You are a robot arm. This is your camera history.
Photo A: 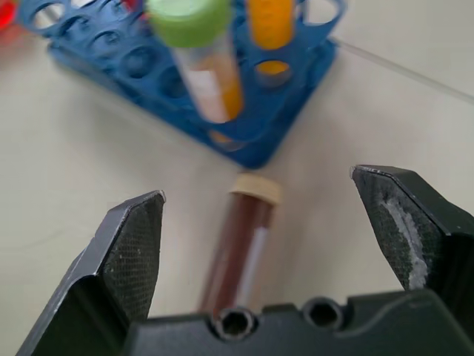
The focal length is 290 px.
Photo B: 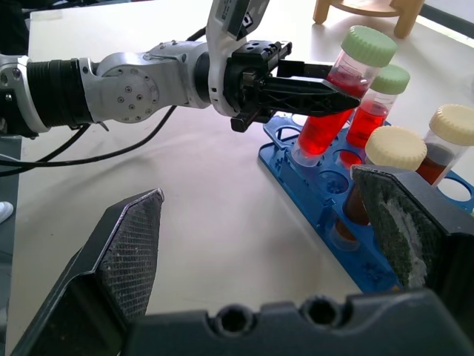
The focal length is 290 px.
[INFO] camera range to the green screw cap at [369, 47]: 187 millimetres
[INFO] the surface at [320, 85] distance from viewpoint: 209 millimetres
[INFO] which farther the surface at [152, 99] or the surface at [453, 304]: the surface at [152, 99]
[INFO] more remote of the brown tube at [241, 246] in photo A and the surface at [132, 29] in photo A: the surface at [132, 29] in photo A
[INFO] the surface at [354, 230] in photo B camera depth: 223 millimetres
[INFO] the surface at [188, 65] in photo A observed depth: 137 millimetres
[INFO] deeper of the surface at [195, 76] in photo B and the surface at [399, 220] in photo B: the surface at [195, 76] in photo B
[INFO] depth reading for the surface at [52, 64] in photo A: 265 millimetres
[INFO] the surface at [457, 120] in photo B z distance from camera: 193 millimetres
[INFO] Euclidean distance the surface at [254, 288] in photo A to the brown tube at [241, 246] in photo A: 28 millimetres
